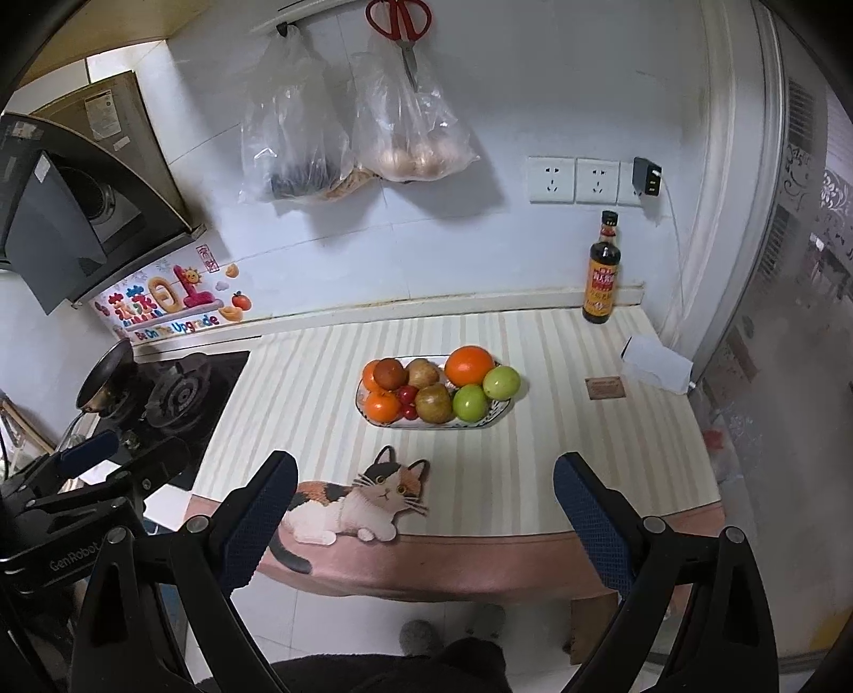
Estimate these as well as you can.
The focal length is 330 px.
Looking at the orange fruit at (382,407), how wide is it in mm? 63
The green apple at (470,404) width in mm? 54
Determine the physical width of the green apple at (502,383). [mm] 56
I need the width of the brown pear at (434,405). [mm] 57
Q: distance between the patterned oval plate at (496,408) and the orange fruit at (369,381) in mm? 225
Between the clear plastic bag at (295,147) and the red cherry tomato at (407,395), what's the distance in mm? 430
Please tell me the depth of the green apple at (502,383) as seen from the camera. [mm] 498
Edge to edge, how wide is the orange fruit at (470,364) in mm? 67
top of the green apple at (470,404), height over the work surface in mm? 60
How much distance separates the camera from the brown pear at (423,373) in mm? 550
